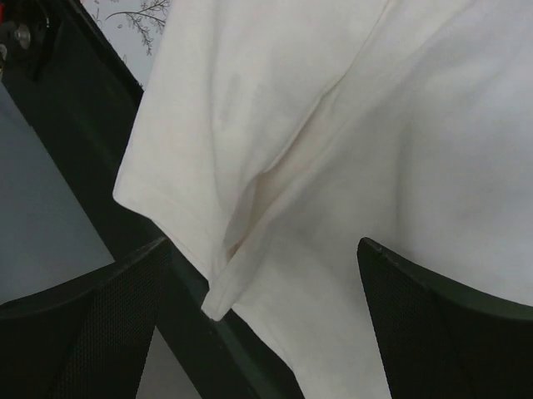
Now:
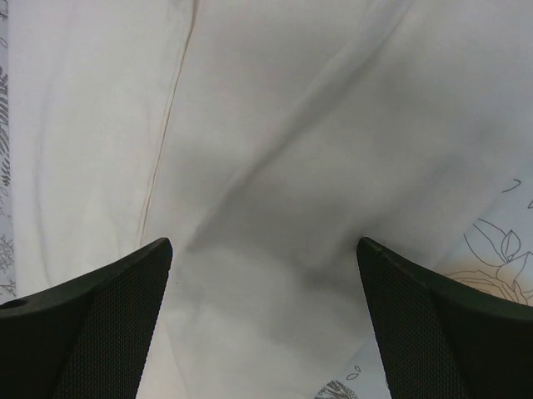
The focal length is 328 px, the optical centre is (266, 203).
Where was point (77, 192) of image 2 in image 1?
out of view
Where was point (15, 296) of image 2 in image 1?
[139, 31]
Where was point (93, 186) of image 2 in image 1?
out of view
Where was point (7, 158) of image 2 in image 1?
out of view
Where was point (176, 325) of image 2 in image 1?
[414, 91]
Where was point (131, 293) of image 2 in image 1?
on the gripper
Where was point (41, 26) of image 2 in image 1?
out of view
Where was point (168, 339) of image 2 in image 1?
[382, 114]
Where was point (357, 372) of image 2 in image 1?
out of view
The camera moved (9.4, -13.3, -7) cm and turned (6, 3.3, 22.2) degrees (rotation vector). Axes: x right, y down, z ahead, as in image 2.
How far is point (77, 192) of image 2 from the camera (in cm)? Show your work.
In image 1: out of view, so can't triangulate
Depth ~ 21.6 cm
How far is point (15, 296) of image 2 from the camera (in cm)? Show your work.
In image 1: (139, 31)
Lens distortion: small
Without the rotation = (139, 31) rotated by (-6, -3.3, -22.2) degrees = (74, 130)
Disparity in y = 130 - 296 = -166 px
Pixels from centre = 130 - 203 = -73 px
Depth = (focal length * move down - pixels from centre * move ahead) / disparity = (328 * (-13.3) - (-73) * (-7)) / (-166) = (-4362.4 - 511) / (-166) = -4873.4 / (-166) = 29.4 cm
